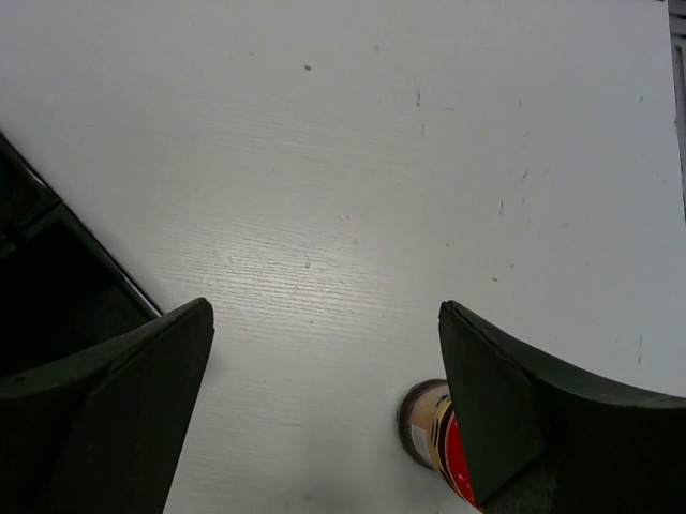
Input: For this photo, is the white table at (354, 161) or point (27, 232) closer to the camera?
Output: point (27, 232)
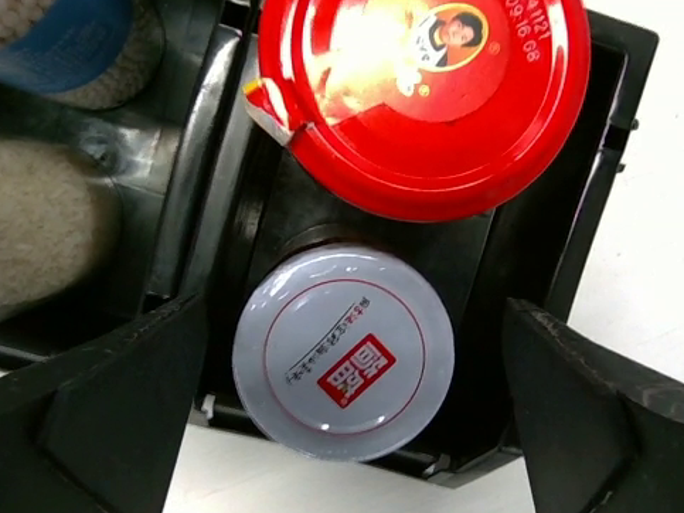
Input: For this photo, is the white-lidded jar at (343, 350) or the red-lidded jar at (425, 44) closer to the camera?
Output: red-lidded jar
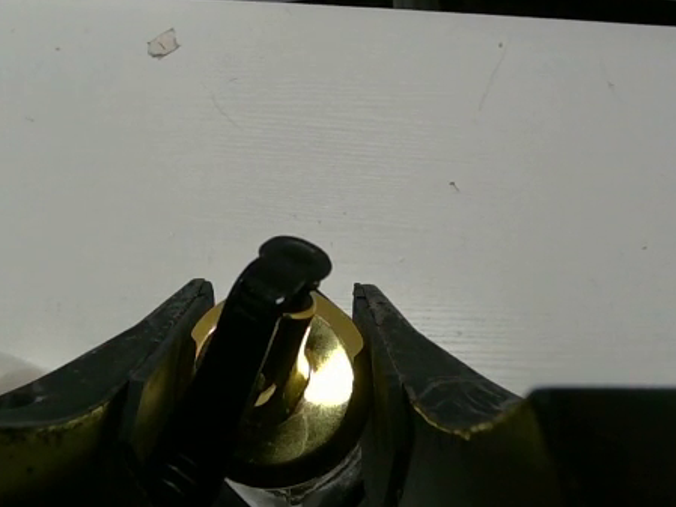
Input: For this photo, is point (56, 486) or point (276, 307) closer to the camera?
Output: point (56, 486)
